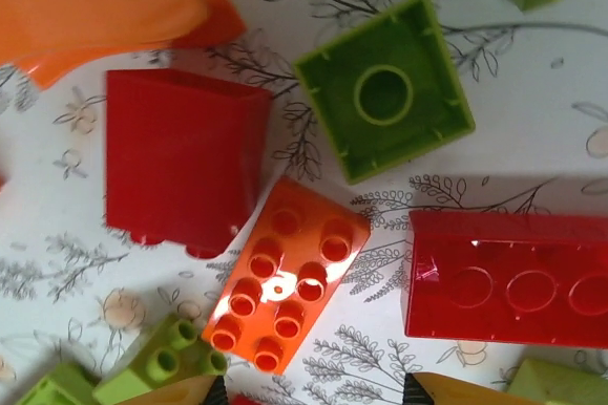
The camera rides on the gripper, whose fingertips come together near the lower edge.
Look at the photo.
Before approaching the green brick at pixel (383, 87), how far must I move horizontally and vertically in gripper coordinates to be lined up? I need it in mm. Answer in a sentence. To line the gripper up with the green brick at pixel (383, 87) in its own frame, it should move 17 mm to the right and 63 mm up.
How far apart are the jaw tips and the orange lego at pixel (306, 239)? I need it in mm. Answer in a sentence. From the fingertips, the distance to the orange lego at pixel (306, 239) comes to 45 mm.
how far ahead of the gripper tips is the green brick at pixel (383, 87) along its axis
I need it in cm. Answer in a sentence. The axial distance from the jaws to the green brick at pixel (383, 87) is 3.5 cm.
